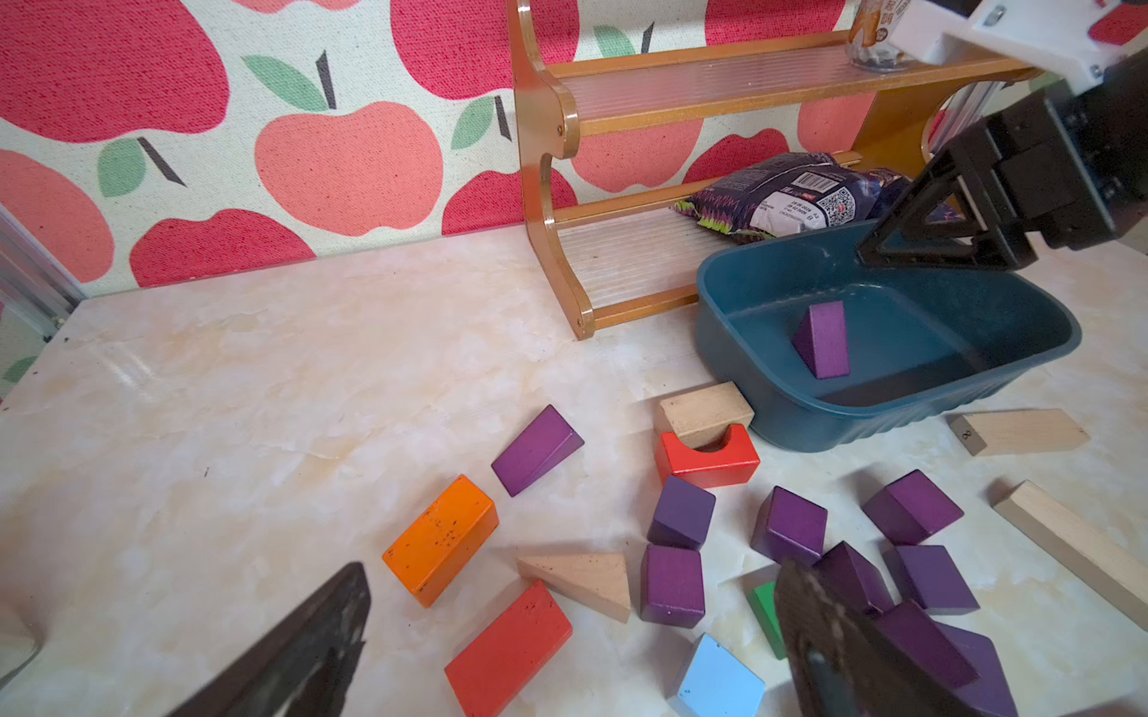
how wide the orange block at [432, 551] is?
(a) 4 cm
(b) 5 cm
a
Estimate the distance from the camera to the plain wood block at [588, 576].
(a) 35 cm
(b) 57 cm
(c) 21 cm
c
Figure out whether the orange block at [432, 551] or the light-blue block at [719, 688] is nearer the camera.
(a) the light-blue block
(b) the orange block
a
